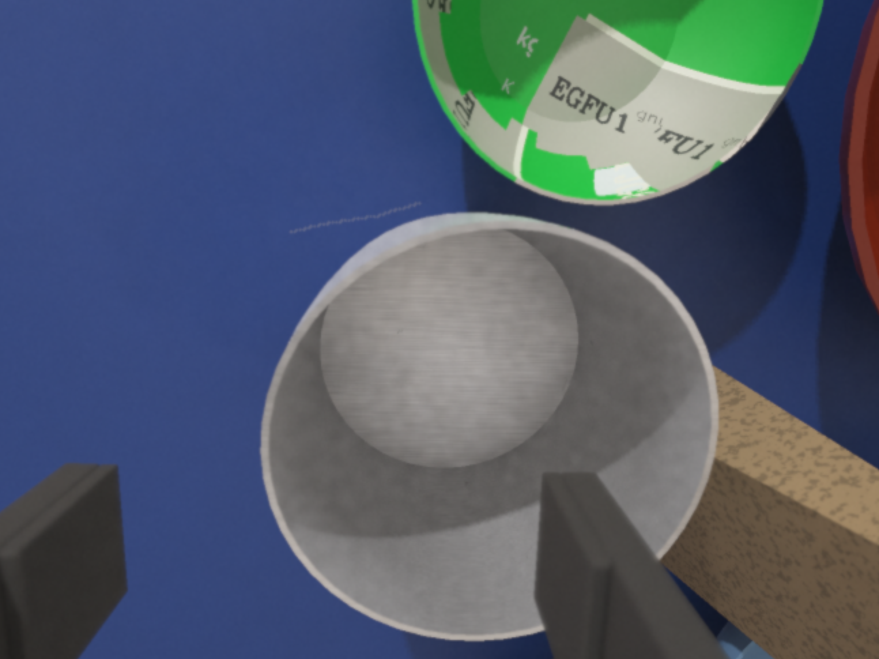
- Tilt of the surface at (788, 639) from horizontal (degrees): 78
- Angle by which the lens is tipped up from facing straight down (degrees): 17
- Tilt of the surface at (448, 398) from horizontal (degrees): 0
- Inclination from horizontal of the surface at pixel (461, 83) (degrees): 51
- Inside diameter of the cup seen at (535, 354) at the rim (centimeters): 8.2
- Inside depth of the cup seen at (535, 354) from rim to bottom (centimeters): 6.1
